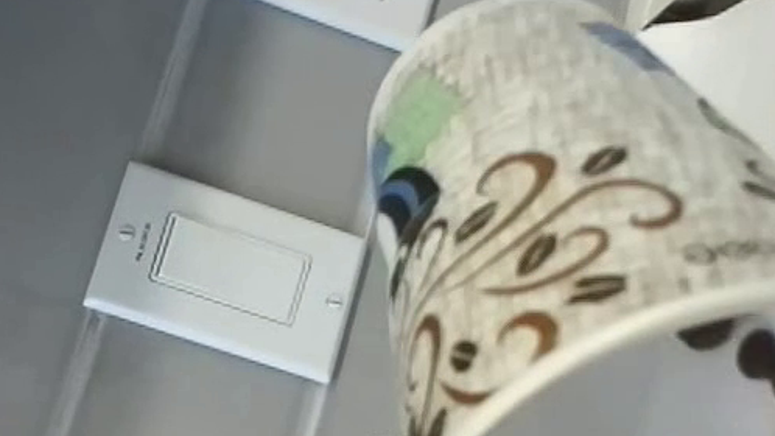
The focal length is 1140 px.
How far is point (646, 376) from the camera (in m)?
0.20
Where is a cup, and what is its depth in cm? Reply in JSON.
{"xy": [598, 228], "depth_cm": 15.2}
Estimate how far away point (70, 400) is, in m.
0.51
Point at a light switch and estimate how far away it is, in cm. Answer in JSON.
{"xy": [224, 267], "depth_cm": 51.8}
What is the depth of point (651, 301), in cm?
13.8
